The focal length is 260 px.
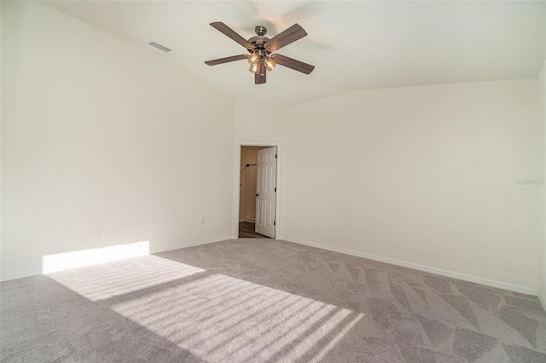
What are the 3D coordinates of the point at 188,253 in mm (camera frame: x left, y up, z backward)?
(1417, -1203, -4270)

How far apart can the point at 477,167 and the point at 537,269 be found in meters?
1.34

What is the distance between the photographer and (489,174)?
330cm

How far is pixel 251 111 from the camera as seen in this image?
214 inches

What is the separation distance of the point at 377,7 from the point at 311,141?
114 inches

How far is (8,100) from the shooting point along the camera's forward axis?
2.96 meters

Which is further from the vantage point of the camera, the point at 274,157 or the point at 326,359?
the point at 274,157

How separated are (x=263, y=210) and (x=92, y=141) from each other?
351 centimetres

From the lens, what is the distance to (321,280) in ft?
10.5

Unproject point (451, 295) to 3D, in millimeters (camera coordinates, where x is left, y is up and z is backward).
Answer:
(-2018, -1286, -2889)

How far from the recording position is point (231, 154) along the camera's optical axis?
17.7 ft

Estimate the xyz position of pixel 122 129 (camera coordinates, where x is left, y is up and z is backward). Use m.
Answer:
(2.29, 0.78, -3.89)

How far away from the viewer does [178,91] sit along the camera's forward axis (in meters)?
4.55

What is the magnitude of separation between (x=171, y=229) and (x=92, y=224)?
120 centimetres

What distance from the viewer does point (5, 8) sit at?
9.67 feet

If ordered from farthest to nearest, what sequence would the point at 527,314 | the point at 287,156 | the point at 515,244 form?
the point at 287,156 → the point at 515,244 → the point at 527,314

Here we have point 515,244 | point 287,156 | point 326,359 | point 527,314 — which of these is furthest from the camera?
point 287,156

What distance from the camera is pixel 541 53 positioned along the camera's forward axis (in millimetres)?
2615

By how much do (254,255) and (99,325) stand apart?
7.96 feet

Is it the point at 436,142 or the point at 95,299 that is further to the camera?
the point at 436,142

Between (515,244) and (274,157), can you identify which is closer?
(515,244)

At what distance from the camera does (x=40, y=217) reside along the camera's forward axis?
3172mm

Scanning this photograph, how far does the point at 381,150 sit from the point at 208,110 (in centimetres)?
327
